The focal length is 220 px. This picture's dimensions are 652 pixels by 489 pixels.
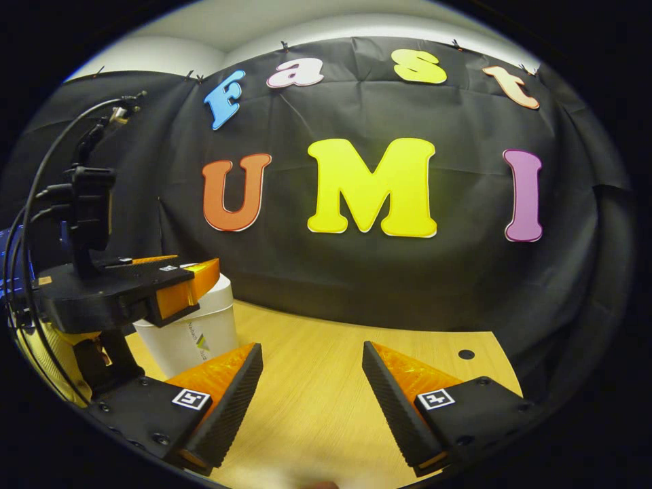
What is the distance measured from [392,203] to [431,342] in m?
0.47

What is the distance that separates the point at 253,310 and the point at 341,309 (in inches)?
12.59

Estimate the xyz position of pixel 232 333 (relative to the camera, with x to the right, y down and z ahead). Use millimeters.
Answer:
(-178, 193, 360)

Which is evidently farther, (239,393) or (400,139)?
(400,139)

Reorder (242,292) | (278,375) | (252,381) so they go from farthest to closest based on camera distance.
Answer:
(242,292), (278,375), (252,381)

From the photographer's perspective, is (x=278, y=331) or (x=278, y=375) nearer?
(x=278, y=375)

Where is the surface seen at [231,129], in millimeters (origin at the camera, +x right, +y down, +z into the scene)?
(-357, -513, 680)

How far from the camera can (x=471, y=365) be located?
39.6cm

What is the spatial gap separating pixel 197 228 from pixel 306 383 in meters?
0.74

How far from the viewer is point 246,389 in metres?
0.09

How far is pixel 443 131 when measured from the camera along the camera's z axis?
0.47m

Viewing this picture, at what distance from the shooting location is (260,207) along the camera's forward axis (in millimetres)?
663

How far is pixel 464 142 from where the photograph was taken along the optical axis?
1.494 ft

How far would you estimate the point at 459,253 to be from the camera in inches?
20.16

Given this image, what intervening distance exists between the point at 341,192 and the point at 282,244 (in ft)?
0.83

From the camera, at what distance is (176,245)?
2.724ft

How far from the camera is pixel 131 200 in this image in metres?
0.64

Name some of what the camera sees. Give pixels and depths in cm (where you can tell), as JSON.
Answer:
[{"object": "yellow sleeve", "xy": [57, 346]}, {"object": "garbage bin", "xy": [196, 335], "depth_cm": 29.5}, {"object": "tabletop", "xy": [312, 367], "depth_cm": 45.0}]
